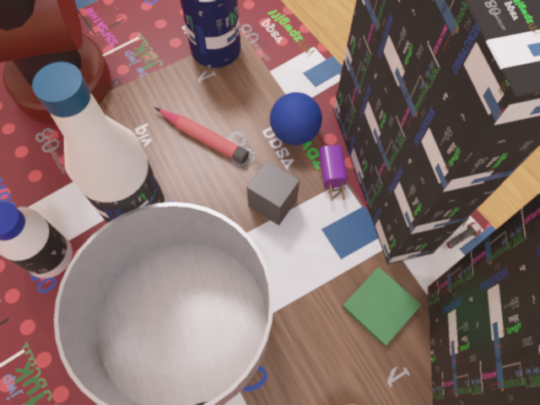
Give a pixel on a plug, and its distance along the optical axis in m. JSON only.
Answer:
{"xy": [332, 168], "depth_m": 0.516}

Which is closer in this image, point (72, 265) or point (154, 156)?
point (72, 265)

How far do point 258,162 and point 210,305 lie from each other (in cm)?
16.4

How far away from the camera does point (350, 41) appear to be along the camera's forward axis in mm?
461

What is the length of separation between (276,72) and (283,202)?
0.199 m

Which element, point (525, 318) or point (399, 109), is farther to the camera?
point (399, 109)

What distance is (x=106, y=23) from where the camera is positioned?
2.051 feet

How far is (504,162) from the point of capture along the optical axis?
31.7cm

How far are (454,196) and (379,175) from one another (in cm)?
11.5

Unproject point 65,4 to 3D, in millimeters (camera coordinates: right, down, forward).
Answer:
(-196, -190, 475)

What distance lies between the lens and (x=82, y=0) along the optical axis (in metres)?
0.641

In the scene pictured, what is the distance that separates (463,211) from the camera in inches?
15.49

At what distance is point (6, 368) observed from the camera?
45.8cm

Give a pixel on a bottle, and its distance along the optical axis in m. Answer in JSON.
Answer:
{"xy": [96, 145], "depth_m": 0.349}

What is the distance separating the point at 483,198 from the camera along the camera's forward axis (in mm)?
375

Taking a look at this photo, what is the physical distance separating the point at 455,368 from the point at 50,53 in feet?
1.558

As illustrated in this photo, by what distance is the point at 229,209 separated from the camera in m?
0.522

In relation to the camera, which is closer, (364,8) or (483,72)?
(483,72)

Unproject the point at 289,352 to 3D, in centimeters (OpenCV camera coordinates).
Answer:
(1.9, 14.0, 46.4)
